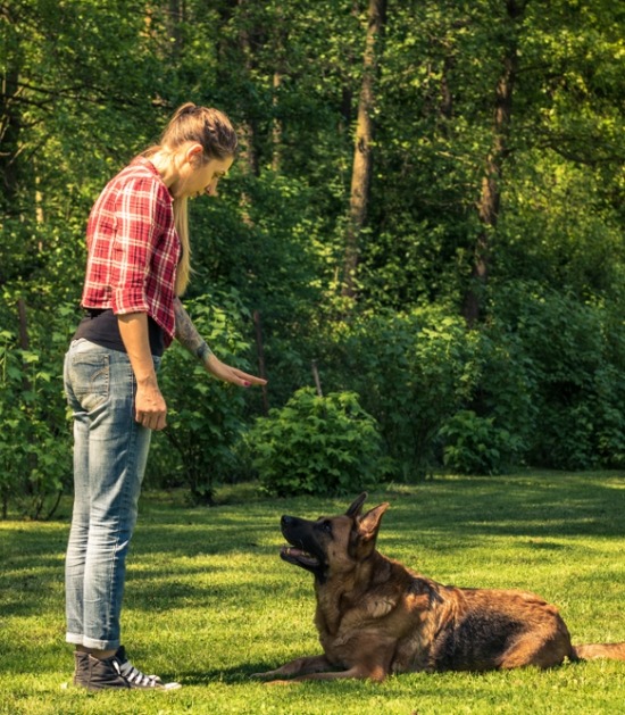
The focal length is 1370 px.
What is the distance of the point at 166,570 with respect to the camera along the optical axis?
10008 mm

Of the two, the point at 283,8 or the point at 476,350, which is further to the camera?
the point at 283,8

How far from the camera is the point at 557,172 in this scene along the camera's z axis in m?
41.7

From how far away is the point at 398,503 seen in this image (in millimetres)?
15641

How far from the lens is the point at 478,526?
13.3 metres

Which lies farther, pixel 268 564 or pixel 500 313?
pixel 500 313

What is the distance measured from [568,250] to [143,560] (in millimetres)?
26911

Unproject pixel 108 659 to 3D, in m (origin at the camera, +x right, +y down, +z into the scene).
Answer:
(-0.86, 1.27, 5.75)

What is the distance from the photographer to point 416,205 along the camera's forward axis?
3419cm

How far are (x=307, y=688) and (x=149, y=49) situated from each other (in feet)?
68.3

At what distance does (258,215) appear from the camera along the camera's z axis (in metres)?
26.1

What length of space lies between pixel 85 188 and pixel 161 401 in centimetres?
2095

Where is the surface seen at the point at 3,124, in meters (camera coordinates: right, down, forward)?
(-6.37, -4.81, 28.30)

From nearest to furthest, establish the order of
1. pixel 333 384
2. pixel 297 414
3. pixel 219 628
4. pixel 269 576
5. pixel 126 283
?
pixel 126 283, pixel 219 628, pixel 269 576, pixel 297 414, pixel 333 384

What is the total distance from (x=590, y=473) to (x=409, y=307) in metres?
9.94

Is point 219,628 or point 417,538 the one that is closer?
point 219,628

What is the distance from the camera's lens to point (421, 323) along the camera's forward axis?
21.4 metres

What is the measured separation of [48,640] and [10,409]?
20.3 ft

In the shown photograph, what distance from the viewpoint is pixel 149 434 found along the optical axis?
18.7ft

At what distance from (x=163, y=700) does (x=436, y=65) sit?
27672 mm

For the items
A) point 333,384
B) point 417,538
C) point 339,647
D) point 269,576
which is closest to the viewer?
point 339,647

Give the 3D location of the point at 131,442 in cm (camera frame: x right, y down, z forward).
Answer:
(-73, 34, 551)

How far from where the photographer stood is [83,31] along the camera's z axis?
2259cm
